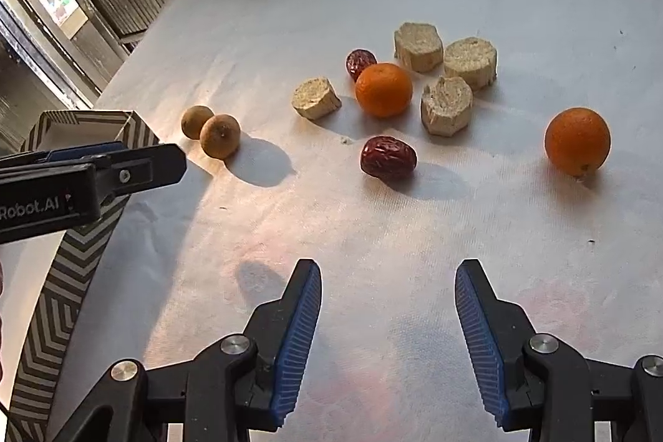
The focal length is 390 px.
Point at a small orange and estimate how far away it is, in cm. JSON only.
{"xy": [383, 89], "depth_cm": 20.5}
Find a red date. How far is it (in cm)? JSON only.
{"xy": [390, 160], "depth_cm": 18.8}
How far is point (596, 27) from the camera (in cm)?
22.3
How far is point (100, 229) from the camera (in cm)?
21.8
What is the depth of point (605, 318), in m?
0.136
